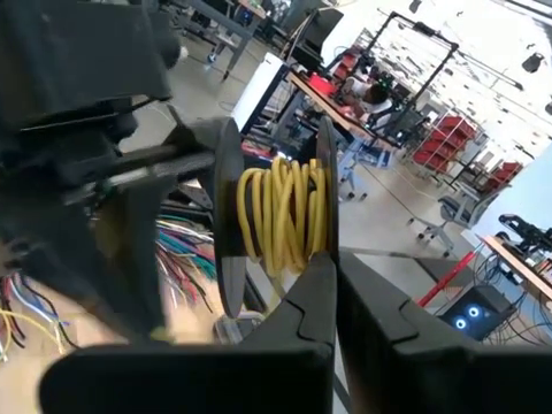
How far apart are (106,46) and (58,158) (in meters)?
0.054

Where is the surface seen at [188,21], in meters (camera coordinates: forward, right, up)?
(4.616, -1.076, 2.289)

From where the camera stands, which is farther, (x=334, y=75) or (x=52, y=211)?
(x=334, y=75)

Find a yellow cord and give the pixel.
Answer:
(281, 217)

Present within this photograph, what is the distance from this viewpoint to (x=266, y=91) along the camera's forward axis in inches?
94.41

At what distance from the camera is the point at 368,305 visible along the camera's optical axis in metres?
0.069

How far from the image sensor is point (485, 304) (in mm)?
2337

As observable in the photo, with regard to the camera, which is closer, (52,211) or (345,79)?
(52,211)

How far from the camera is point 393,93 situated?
3.196 m

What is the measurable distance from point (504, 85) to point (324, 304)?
17.139 ft

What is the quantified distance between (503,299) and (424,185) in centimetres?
253.6

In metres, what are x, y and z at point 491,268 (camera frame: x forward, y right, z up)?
(2.785, 1.675, -0.478)

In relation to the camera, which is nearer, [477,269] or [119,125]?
[119,125]

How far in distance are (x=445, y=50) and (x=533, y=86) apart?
1.489 meters

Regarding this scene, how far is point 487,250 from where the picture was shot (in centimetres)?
289.5

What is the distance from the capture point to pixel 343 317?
0.084 m

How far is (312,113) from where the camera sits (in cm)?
364.6

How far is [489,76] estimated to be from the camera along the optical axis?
4.318 m
